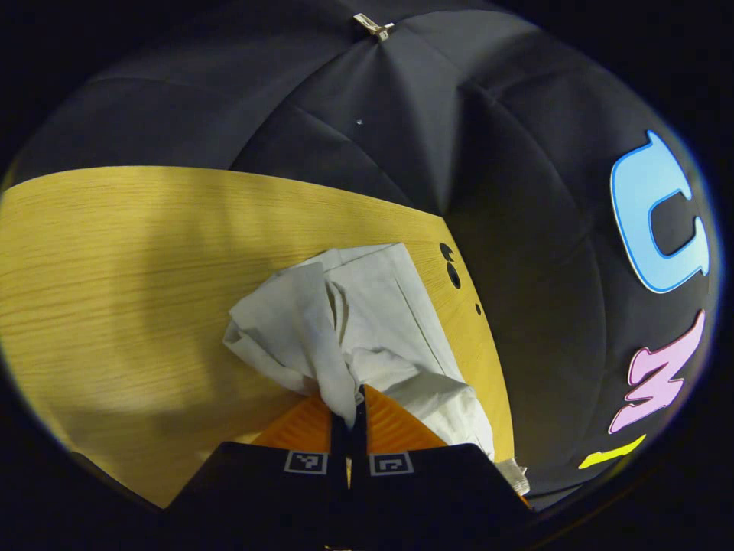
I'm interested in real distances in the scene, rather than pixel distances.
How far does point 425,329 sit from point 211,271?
0.21 metres

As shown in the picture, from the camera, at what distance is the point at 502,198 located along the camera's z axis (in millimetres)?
341

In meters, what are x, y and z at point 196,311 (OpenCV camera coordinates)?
(-0.096, 0.023, 0.112)

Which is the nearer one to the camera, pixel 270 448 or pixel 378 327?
pixel 270 448

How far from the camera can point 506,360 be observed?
16.57 inches

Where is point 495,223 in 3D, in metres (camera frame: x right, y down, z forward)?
(0.220, -0.100, 0.370)

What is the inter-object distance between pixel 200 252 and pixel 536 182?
1.385 ft

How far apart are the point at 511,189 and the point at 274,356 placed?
0.41m

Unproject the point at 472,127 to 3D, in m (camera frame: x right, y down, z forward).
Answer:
(0.180, -0.279, 0.310)

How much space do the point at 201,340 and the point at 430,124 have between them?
0.45 m

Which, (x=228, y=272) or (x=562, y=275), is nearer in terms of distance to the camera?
(x=228, y=272)

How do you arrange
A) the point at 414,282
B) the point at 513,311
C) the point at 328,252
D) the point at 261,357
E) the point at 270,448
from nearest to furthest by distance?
the point at 270,448 < the point at 261,357 < the point at 328,252 < the point at 414,282 < the point at 513,311

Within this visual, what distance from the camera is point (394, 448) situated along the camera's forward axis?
7.0 centimetres

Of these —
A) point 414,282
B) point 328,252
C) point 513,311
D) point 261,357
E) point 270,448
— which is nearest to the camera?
point 270,448

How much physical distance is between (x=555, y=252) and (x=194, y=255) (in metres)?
0.44

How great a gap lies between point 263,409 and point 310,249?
13.4 centimetres

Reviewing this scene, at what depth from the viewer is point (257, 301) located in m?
0.13

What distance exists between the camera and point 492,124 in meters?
0.28

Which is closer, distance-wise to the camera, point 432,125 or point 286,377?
point 286,377

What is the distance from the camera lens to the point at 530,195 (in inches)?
11.89

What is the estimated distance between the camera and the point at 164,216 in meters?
0.11

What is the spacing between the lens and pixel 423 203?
0.44 meters

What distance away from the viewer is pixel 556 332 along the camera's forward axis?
0.32 meters
